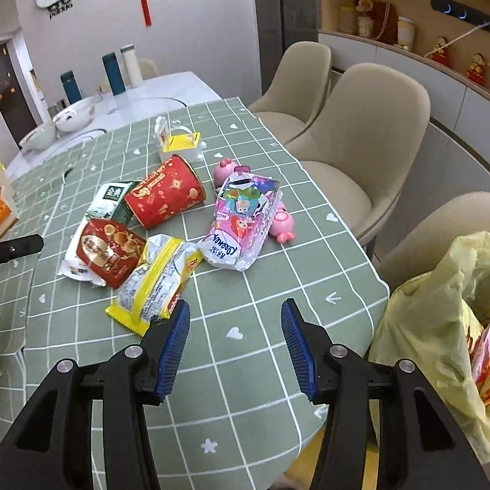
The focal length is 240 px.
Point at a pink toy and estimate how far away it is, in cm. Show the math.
Location: (226, 166)
Opposite edges: (213, 181), (232, 160)
Apparent size = √((232 - 213)² + (181 - 160)²) = 28 px
True size ≈ 3.7 cm
Depth = focal length · true size / apparent size = 240 · 3.7 / 28 = 31.7 cm
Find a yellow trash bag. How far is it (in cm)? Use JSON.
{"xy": [436, 296], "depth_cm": 14.4}
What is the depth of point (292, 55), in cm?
94.2
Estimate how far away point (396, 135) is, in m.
0.545
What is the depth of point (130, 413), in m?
0.048
